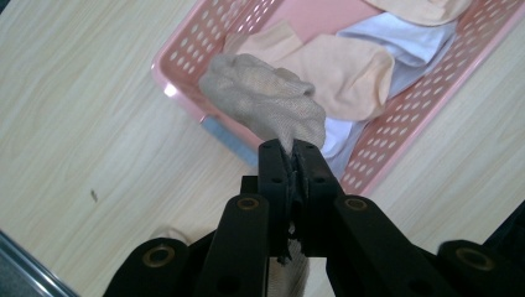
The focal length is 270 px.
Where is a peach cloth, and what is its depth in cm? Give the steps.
Pixel: (344, 64)
Endpoints: (223, 50), (388, 88)
Size in pixels = sqrt((388 - 223)^2 + (88 - 50)^2) = 169 px
Physical size ≈ 17.7 cm
Distance = focal length * physical size / size in pixels = 270 * 17.7 / 169 = 28.3 cm
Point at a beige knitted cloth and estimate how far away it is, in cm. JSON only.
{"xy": [242, 86], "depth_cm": 14.0}
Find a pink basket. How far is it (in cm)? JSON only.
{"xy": [217, 17], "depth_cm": 25.5}
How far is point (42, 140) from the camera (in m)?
0.32
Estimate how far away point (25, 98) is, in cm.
31.7
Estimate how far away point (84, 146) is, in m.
0.32
